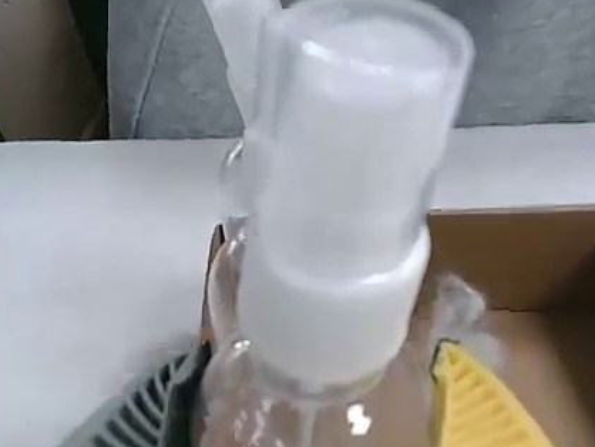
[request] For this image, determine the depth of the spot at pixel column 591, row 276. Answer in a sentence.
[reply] The z-distance from the camera to the spot at pixel column 591, row 276 is 0.262 metres.
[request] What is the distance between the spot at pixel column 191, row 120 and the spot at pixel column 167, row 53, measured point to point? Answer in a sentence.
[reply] A string stretched from the spot at pixel column 191, row 120 to the spot at pixel column 167, row 53 would measure 0.043 metres.
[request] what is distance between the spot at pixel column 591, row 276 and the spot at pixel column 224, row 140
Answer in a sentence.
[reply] A string stretched from the spot at pixel column 591, row 276 to the spot at pixel column 224, row 140 would measure 0.248 metres.
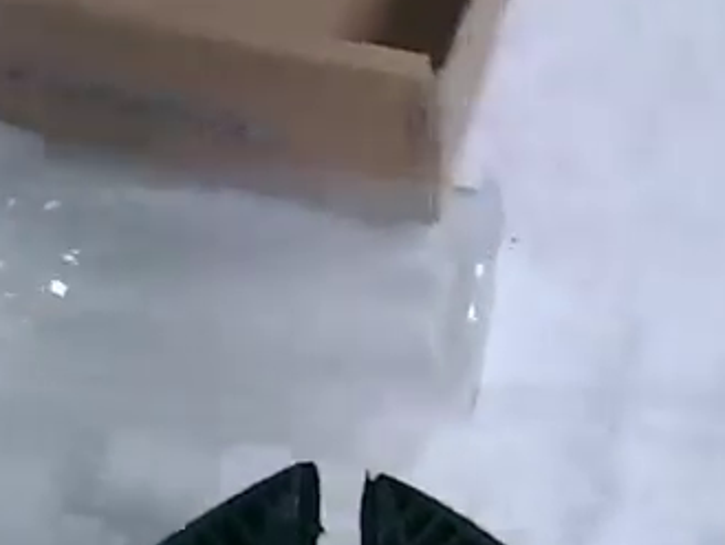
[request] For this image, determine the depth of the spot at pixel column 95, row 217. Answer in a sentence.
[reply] The z-distance from the camera to the spot at pixel column 95, row 217 is 0.200 metres.
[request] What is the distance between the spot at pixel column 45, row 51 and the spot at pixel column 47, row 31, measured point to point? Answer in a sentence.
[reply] A string stretched from the spot at pixel column 45, row 51 to the spot at pixel column 47, row 31 would measure 0.007 metres.
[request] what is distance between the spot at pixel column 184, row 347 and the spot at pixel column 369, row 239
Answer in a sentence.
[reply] A string stretched from the spot at pixel column 184, row 347 to the spot at pixel column 369, row 239 would measure 0.043 metres.
